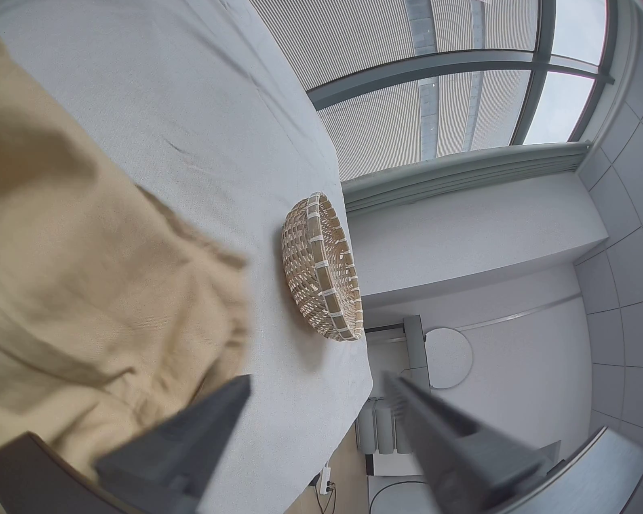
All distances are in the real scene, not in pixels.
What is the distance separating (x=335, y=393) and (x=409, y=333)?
5.725ft

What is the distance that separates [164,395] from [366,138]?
1.57 meters

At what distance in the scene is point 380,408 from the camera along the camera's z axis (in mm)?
1704

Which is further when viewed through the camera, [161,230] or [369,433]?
[369,433]

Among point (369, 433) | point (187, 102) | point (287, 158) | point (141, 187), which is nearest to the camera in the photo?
point (141, 187)

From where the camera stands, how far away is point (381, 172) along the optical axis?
156.3 centimetres

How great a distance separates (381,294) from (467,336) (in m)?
1.21

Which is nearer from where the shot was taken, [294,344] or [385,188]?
[294,344]

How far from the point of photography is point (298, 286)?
28.8cm

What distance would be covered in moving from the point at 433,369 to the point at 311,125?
2467 millimetres

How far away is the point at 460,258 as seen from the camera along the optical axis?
5.093ft

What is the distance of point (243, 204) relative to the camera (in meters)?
0.27

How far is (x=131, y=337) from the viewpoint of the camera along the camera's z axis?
0.10 meters

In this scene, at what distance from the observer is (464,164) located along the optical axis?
140.4cm

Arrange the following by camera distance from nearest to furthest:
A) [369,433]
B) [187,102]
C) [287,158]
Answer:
[187,102]
[287,158]
[369,433]

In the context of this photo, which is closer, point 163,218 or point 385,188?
point 163,218

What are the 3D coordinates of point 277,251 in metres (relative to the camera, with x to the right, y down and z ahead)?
(-0.069, -0.009, 0.323)

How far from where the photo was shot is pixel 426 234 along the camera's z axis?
1.71m

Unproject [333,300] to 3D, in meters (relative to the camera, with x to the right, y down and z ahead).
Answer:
(0.016, 0.056, 0.268)

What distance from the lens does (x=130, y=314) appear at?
0.345ft

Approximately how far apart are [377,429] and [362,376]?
5.218ft

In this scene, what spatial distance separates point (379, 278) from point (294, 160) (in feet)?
4.70

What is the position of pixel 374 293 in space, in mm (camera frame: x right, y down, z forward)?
(446, 308, 1732)
